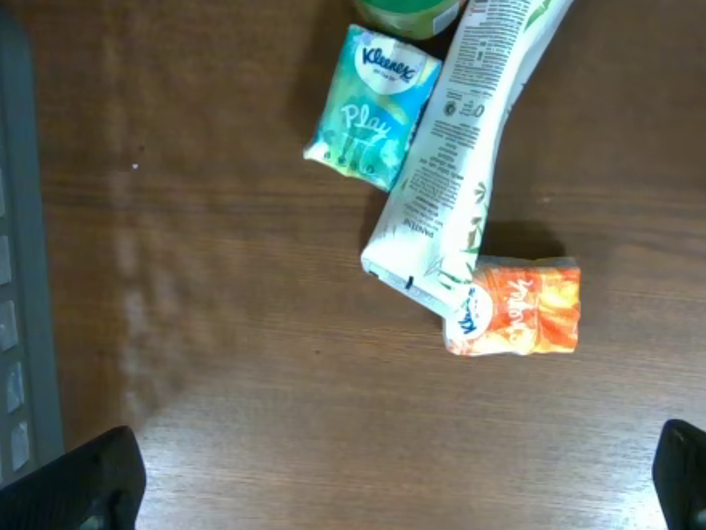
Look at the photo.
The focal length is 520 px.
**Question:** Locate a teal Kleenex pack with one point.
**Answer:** (374, 110)

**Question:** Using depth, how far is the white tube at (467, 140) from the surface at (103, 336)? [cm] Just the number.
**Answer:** 26.6

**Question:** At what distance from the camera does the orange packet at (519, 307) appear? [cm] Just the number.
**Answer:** 28.2

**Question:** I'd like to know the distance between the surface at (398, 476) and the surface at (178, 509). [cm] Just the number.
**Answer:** 15.7

